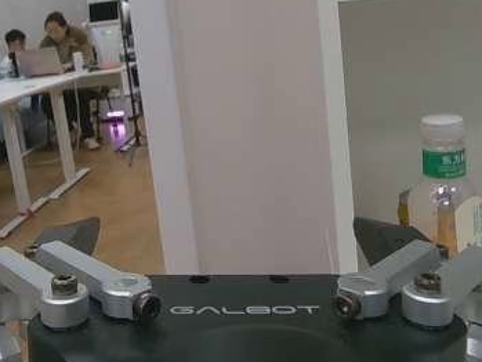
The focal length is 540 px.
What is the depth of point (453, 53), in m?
0.714
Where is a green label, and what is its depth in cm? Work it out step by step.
Location: (438, 165)
Endpoints: (423, 164), (466, 164)
Size in the image = 466 - 423 = 43 px
Physical size ≈ 4.0 cm
Distance = focal length · physical size / size in the image = 540 · 4.0 / 43 = 50.2 cm
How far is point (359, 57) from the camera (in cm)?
73.4
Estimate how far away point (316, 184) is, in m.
0.783
